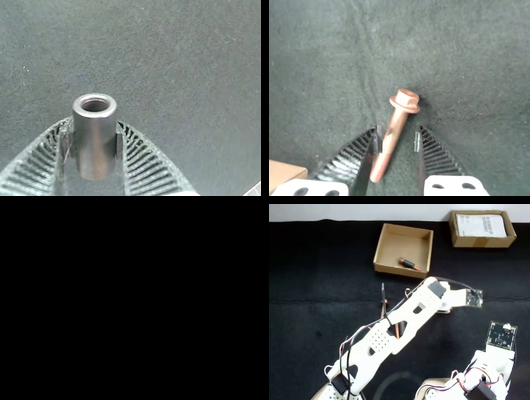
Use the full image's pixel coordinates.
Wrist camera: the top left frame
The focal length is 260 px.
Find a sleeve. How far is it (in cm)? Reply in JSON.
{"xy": [94, 119], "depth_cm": 10.9}
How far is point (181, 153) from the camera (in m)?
0.25
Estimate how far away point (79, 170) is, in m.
0.13
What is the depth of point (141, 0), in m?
0.28
